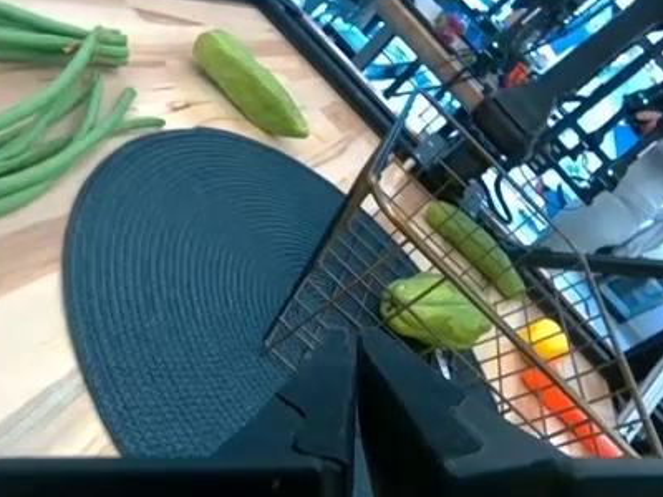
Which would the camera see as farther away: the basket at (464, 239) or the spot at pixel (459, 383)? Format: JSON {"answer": "basket at (464, 239)"}
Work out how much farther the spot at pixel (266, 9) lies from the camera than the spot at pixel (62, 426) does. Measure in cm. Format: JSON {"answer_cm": 54.8}
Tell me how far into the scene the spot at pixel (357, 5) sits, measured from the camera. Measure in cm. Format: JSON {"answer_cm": 347.9}
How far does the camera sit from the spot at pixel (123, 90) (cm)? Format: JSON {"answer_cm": 38.2}
